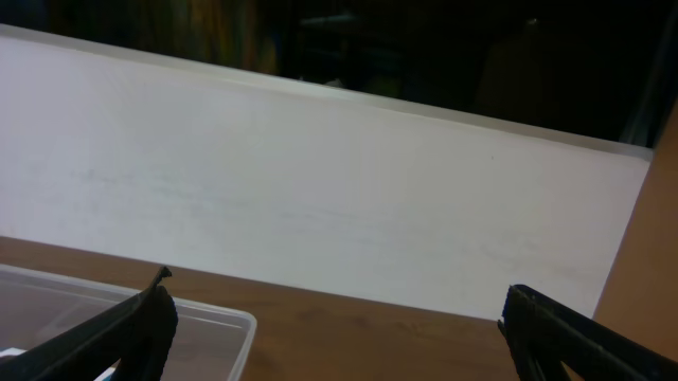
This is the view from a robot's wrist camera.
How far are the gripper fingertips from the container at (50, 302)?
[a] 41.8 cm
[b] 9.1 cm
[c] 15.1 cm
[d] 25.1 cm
[a]
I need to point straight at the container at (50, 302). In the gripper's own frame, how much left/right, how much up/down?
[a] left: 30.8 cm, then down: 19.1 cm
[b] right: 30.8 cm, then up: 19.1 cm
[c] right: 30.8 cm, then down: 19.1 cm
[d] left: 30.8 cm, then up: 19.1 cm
[a]
